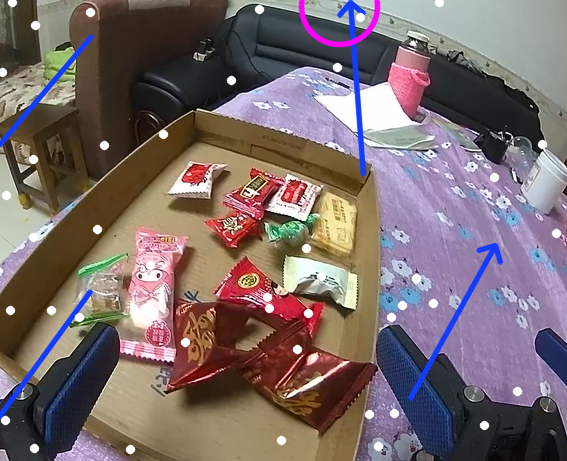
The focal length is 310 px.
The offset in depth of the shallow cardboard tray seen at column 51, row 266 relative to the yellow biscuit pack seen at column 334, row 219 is -115 mm.
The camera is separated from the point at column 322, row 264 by 220 mm.
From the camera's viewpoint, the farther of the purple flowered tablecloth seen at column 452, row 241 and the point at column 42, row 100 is the point at column 42, row 100.
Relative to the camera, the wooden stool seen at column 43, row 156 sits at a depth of 929 mm.
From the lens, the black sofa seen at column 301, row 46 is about 1377 mm away.
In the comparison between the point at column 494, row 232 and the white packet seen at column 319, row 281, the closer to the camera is the white packet seen at column 319, row 281.
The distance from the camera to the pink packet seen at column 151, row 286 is 168 mm.
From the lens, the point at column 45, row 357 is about 132 mm away.
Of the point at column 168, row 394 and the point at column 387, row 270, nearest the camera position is the point at column 168, row 394.
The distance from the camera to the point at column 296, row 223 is 244 mm.
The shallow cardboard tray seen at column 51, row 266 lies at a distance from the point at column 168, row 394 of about 111 mm.
